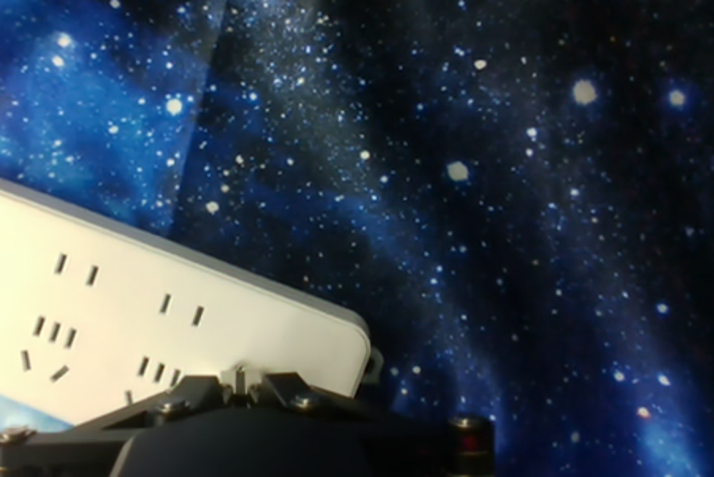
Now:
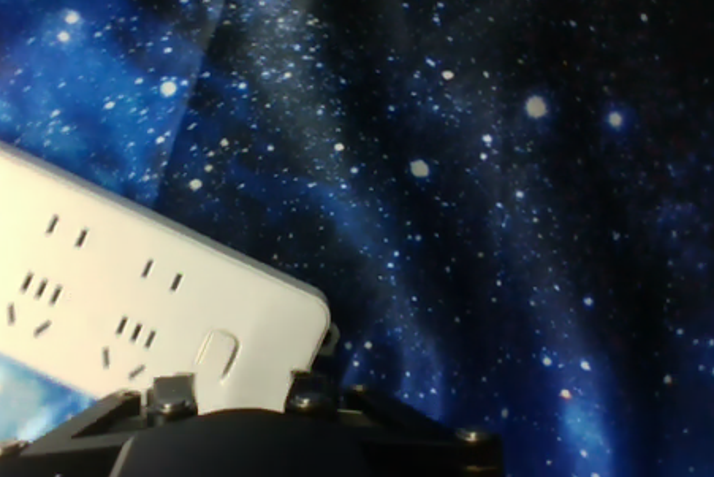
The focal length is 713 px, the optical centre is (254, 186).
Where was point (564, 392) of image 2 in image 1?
[641, 410]
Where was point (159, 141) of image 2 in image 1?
[169, 164]
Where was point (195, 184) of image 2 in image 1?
[212, 207]
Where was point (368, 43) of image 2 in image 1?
[387, 37]
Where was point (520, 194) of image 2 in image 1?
[574, 191]
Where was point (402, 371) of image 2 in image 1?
[457, 397]
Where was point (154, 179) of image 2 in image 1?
[167, 205]
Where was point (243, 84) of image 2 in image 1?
[253, 95]
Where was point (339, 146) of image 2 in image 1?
[365, 154]
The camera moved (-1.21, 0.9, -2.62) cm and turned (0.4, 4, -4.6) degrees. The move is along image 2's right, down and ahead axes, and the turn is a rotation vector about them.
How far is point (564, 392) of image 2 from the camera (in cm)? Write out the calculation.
In image 1: (641, 410)
Lens distortion: small
Without the rotation = (641, 410) rotated by (-0.4, -4, 4.6) degrees = (561, 435)
Disparity in y = 435 − 392 = 43 px
Pixels from centre = 435 − 186 = 249 px
Depth = (focal length × move down − pixels from centre × move ahead) / disparity = (713 × 0.9 − 249 × (-2.62)) / 43 = (641.7 − (-652.38)) / 43 = 1294.08 / 43 = 30.1 cm
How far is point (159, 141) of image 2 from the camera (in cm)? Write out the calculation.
In image 1: (169, 164)
Lens distortion: small
Without the rotation = (169, 164) rotated by (-0.4, -4, 4.6) degrees = (120, 160)
Disparity in x = 120 − 159 = -39 px
Pixels from centre = 120 − 254 = -134 px
Depth = (focal length × move right − pixels from centre × move ahead) / disparity = (713 × (-1.21) − (-134) × (-2.62)) / (-39) = (-862.73 − 351.08) / (-39) = -1213.81 / (-39) = 31.1 cm
